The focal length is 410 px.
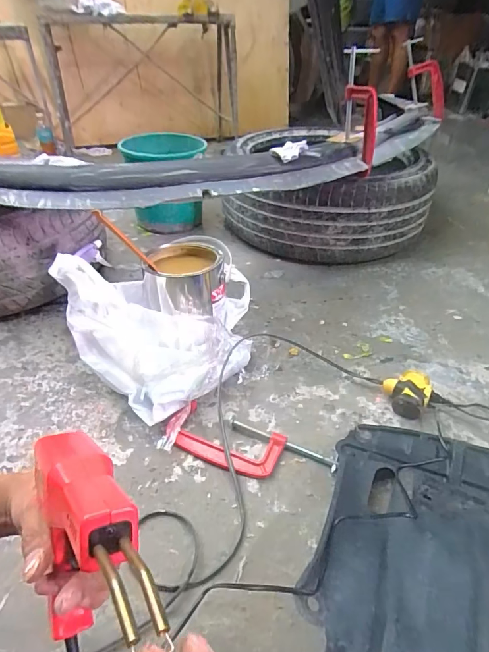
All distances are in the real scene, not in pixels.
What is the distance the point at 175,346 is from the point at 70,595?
21.23 inches

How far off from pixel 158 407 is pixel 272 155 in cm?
60.9

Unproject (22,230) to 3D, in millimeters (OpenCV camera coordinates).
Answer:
(-485, -209, 883)

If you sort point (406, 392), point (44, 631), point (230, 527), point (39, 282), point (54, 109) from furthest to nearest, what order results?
point (54, 109) → point (39, 282) → point (406, 392) → point (230, 527) → point (44, 631)

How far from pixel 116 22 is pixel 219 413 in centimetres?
175.5

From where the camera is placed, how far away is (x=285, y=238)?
1.166 m

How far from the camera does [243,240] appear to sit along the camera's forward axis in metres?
1.266

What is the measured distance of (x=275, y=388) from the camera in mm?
811

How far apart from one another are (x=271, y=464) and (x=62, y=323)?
0.614 metres

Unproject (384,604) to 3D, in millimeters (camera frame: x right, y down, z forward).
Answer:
(153, 305, 444)

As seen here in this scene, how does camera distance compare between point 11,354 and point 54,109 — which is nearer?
point 11,354

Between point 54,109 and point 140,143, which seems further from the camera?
point 54,109

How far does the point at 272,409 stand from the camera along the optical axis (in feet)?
2.524

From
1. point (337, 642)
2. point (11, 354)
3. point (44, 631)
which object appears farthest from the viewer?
point (11, 354)

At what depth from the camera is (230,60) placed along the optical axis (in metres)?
1.846

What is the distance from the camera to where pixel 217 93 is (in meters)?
2.168

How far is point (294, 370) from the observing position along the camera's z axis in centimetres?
85.8

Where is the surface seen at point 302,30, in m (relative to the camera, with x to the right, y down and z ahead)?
(0.313, -1.604, 2.198)

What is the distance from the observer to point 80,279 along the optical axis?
0.717 metres

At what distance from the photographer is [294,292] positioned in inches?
43.92

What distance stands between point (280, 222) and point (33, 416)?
0.785 m

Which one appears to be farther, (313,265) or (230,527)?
(313,265)

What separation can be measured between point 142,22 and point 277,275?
141.9 centimetres
